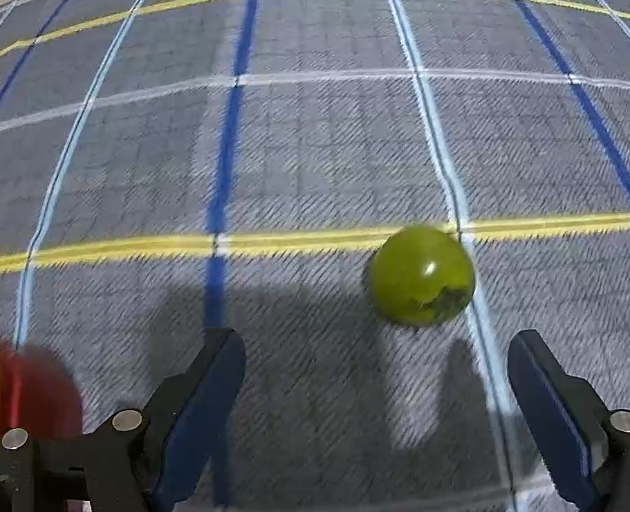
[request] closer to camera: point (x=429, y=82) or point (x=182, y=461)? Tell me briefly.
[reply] Point (x=182, y=461) is closest.
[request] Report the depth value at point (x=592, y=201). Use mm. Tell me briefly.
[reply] That's 177mm.
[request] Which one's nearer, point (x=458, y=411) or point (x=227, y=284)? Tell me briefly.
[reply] That's point (x=458, y=411).
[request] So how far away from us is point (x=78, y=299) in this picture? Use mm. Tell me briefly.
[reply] About 172mm from the camera.
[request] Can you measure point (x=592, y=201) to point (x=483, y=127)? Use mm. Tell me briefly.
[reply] roughly 69mm
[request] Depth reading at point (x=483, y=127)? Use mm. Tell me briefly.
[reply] Approximately 202mm.
